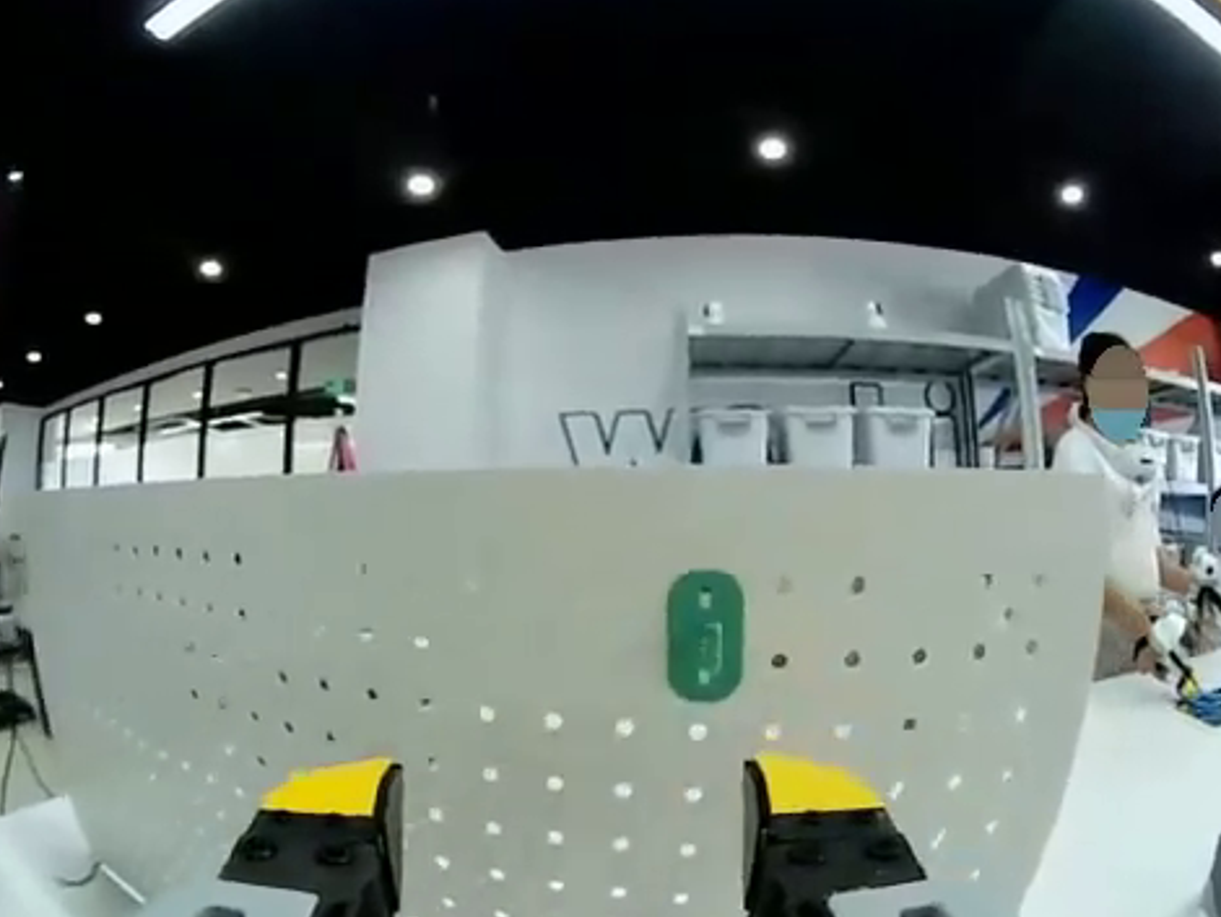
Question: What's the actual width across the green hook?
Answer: Looks like 2.8 centimeters.

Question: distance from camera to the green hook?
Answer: Roughly 17.4 centimeters from the viewpoint.

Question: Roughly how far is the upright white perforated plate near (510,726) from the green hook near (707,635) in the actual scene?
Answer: roughly 7.9 centimeters

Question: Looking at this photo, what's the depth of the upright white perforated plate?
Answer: The upright white perforated plate sits about 19.1 centimeters away.

